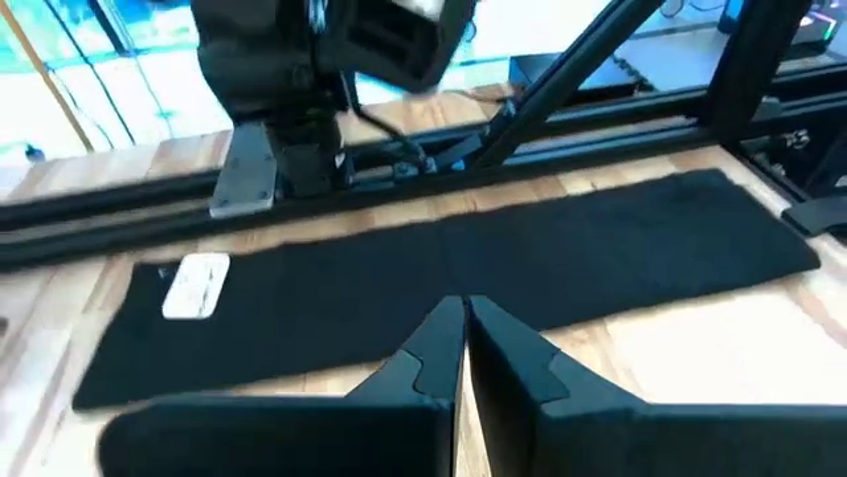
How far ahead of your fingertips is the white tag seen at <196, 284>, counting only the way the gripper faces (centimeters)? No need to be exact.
19 centimeters
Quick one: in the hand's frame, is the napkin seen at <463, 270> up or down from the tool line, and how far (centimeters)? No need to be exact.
Down 7 centimeters
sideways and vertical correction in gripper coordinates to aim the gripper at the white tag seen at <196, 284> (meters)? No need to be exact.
Left 0.18 meters and down 0.08 meters
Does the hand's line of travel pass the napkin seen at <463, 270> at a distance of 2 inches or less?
No
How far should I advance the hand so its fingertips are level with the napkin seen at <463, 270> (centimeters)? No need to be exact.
18 centimeters
